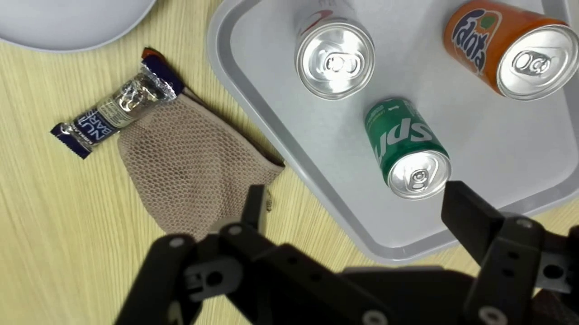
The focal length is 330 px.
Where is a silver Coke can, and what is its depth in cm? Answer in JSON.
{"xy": [334, 48], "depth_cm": 22.0}
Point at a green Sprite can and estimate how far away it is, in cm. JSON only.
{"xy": [410, 154], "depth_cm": 26.8}
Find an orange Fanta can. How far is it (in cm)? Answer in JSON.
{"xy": [515, 45], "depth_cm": 22.0}
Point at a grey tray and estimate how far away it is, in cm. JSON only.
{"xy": [507, 138], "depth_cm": 37.7}
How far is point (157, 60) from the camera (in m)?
0.33
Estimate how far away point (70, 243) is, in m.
0.49
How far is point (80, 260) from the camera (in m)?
0.51
